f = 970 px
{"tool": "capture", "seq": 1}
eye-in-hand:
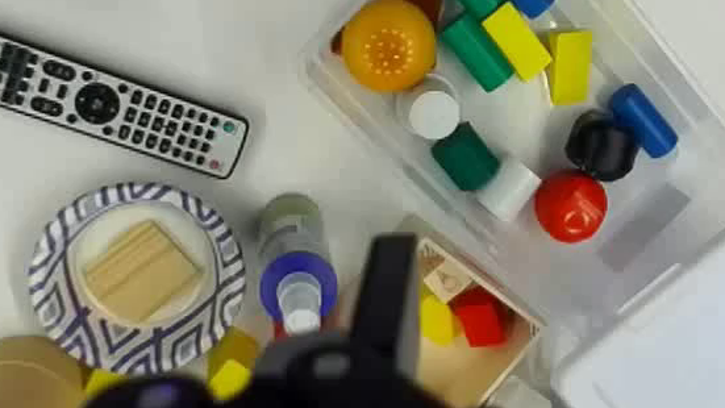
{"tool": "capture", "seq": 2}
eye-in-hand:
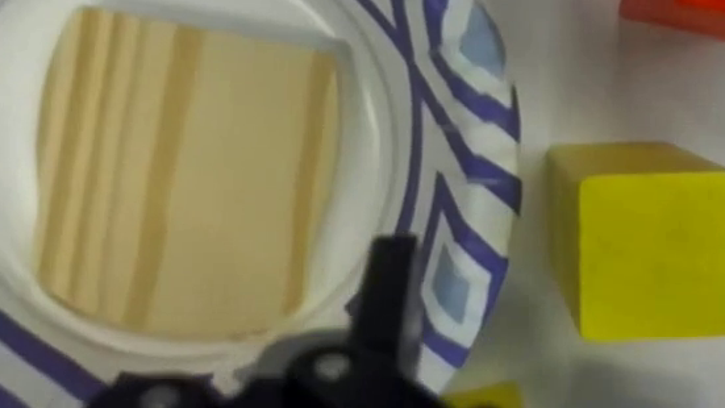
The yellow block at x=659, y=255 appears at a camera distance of 176 mm.
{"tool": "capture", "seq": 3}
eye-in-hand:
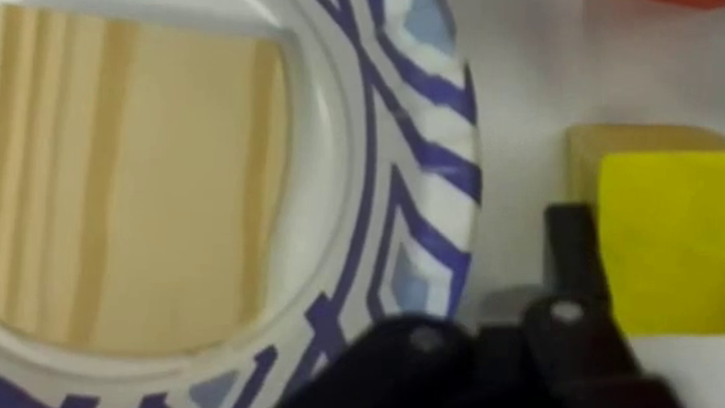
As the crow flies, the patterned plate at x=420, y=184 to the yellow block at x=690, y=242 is 48 mm.
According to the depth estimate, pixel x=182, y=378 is 213 mm from the camera.
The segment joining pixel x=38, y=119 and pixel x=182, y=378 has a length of 61 mm.
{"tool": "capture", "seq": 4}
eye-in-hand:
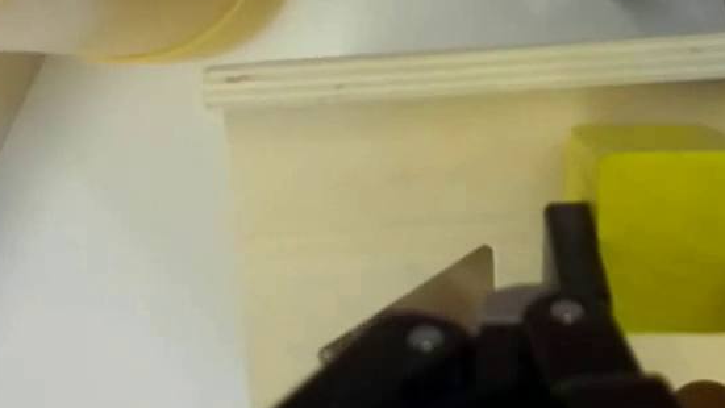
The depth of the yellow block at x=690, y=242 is 148 mm.
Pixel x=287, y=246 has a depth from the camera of 220 mm.
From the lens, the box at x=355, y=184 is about 214 mm away.
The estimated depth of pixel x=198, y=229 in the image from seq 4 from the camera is 360 mm.
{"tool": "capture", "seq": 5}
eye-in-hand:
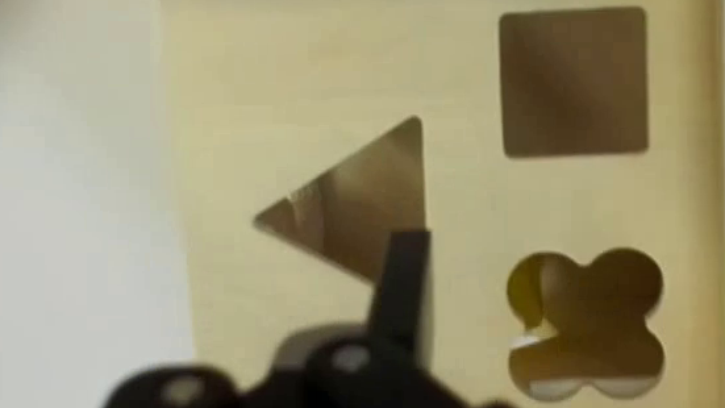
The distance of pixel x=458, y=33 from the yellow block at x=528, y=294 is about 68 mm.
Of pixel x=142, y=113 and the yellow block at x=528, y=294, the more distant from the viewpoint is pixel x=142, y=113.
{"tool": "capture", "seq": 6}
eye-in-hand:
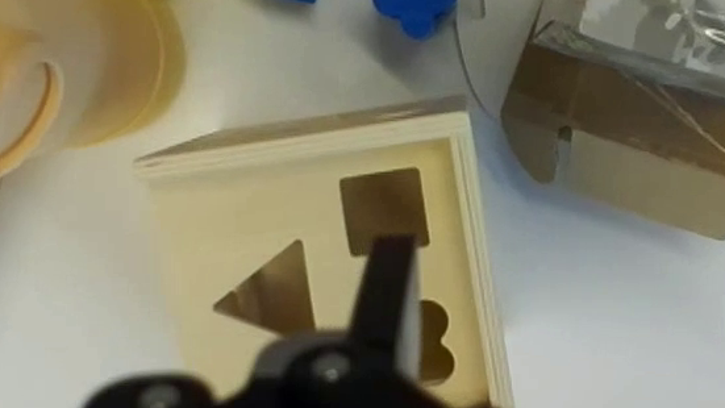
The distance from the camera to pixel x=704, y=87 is 419 mm.
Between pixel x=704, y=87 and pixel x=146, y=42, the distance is 264 mm.
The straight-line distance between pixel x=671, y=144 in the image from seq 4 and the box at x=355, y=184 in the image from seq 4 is 78 mm.
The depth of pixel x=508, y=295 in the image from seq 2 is 230 mm.
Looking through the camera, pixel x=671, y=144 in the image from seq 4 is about 158 mm away.
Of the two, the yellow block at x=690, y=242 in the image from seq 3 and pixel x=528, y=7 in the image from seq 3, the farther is pixel x=528, y=7 in the image from seq 3.
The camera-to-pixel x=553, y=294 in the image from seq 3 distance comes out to 129 mm.
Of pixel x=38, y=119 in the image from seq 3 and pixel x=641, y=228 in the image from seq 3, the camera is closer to pixel x=641, y=228 in the image from seq 3.
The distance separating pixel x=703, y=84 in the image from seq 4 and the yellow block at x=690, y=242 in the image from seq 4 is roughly 66 mm.
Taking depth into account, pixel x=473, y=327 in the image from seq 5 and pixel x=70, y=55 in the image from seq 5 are 203 mm apart.
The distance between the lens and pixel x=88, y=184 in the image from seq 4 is 363 mm.
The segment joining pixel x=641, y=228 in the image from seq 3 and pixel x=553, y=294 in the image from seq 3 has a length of 29 mm.
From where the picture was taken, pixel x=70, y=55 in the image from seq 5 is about 364 mm away.
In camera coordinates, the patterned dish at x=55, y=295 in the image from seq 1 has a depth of 764 mm.
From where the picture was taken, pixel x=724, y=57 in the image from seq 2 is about 218 mm away.
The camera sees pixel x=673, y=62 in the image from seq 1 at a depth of 741 mm.
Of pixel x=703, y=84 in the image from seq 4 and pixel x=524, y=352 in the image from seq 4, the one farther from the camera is pixel x=703, y=84 in the image from seq 4.
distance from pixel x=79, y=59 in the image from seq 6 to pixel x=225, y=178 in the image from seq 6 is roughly 72 mm
